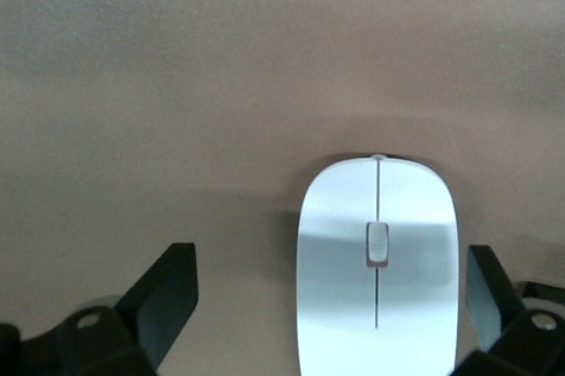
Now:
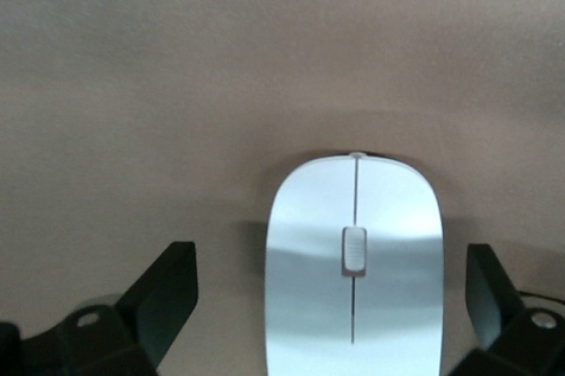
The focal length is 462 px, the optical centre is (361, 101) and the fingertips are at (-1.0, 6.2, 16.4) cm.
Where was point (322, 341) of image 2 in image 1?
[349, 325]
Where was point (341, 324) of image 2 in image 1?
[366, 310]
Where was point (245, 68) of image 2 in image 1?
[275, 79]
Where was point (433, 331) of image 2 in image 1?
[450, 317]
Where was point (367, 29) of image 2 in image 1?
[386, 42]
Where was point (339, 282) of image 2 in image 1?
[364, 271]
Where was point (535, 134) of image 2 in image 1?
[540, 136]
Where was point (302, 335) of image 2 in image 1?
[330, 320]
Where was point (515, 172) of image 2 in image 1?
[522, 171]
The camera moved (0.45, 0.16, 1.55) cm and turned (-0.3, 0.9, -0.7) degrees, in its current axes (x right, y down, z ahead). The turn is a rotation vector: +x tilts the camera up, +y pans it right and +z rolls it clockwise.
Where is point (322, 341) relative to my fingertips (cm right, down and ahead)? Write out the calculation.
Same point in image 1: (349, 325)
Lens distortion: small
With the camera's turn undone = (349, 325) rotated by (0.3, -0.9, 0.7) degrees = (339, 322)
Parallax in y = 322 − 341 = -19 px
Pixels from centre = 322 − 101 = 221 px
Depth = (focal length × move down − pixels from centre × move ahead) / parallax = (462 × 0.16 − 221 × 1.55) / (-19) = (73.92 − 342.55) / (-19) = -268.63 / (-19) = 14.1 cm
Right of the camera = (x − centre x) × depth / focal length = (322 − 361) × 14.1 / 462 = -1.2 cm
Down from the camera = (y − centre y) × depth / focal length = (341 − 101) × 14.1 / 462 = 7.3 cm
From the fingertips = (right, down, depth) − fingertips = (-1.2, 7.3, 14.1) − (-1.0, 6.2, 16.4) = (-0.2, 1.1, -2.3) cm
Would the fingertips close on that exact spot? maybe
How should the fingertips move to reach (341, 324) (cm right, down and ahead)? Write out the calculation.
Same point in image 1: (366, 310)
Lens distortion: small
With the camera's turn undone = (366, 310) rotated by (0.3, -0.9, 0.7) degrees = (356, 307)
Parallax in y = 307 − 324 = -17 px
Pixels from centre = 307 − 101 = 206 px
Depth = (focal length × move down − pixels from centre × move ahead) / parallax = (462 × 0.16 − 206 × 1.55) / (-17) = (73.92 − 319.3) / (-17) = -245.38 / (-17) = 14.4 cm
Right of the camera = (x − centre x) × depth / focal length = (341 − 361) × 14.4 / 462 = -0.6 cm
Down from the camera = (y − centre y) × depth / focal length = (324 − 101) × 14.4 / 462 = 7.0 cm
From the fingertips = (right, down, depth) − fingertips = (-0.6, 7.0, 14.4) − (-1.0, 6.2, 16.4) = (0.4, 0.8, -2.0) cm
Would the fingertips close on that exact spot? yes
